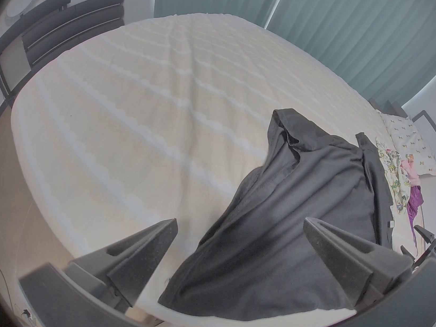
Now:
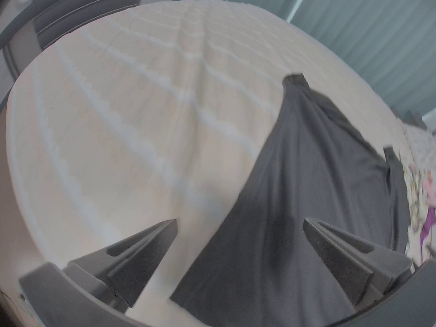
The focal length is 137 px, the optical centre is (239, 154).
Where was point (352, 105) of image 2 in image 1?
[323, 101]
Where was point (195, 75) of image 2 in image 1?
[188, 87]
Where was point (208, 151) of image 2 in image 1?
[203, 140]
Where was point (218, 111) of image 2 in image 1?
[208, 113]
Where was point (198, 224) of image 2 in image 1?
[200, 188]
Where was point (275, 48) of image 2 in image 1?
[251, 58]
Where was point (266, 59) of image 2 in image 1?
[243, 69]
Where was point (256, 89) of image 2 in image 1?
[235, 95]
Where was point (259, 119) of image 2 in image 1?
[238, 117]
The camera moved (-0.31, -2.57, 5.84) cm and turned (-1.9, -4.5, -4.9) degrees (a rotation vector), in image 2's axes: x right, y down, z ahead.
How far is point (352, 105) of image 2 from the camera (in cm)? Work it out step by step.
In image 1: (323, 101)
Lens distortion: too large to triangulate
Depth ≈ 33.1 cm
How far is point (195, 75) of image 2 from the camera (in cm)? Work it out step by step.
In image 1: (188, 87)
Lens distortion: too large to triangulate
Depth ≈ 16.8 cm
